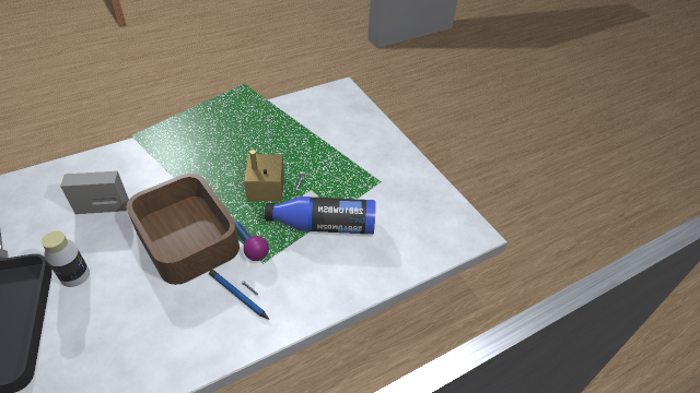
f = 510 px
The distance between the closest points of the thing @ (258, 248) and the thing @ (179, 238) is 1.2 cm.
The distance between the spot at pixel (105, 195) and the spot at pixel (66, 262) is 14.8 cm.
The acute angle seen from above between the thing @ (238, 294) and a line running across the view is 39 deg.
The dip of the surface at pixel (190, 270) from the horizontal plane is 90 deg.
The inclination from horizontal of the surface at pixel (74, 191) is 89 deg.
